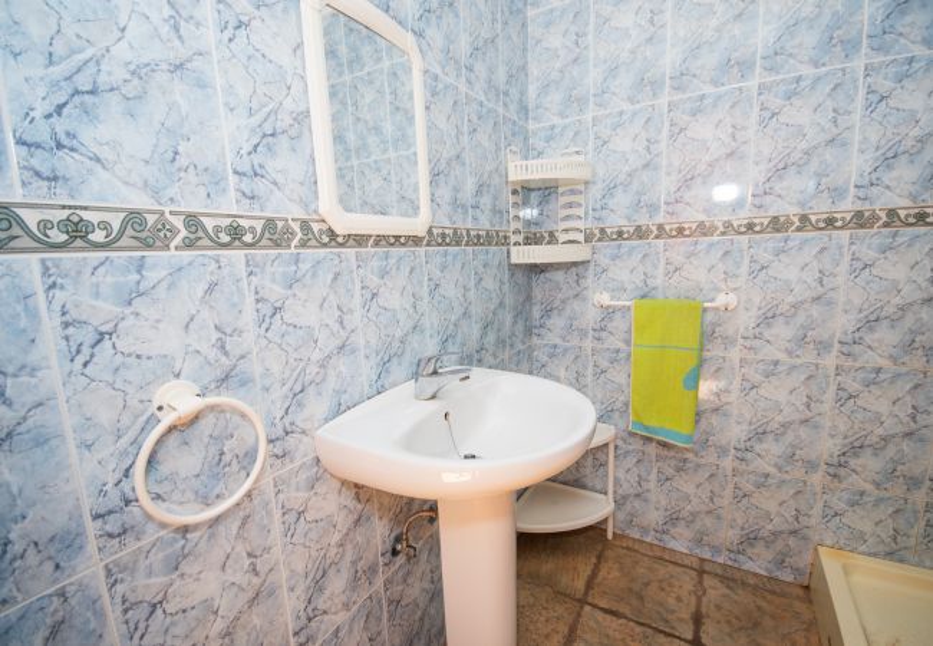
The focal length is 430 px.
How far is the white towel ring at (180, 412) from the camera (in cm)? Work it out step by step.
Edges: (179, 379), (179, 527)
Real size ≈ 22.9 cm
Size in the image = 527 − 379 = 148 px
Depth = focal length × real size / size in the image = 430 × 22.9 / 148 = 66.5 cm
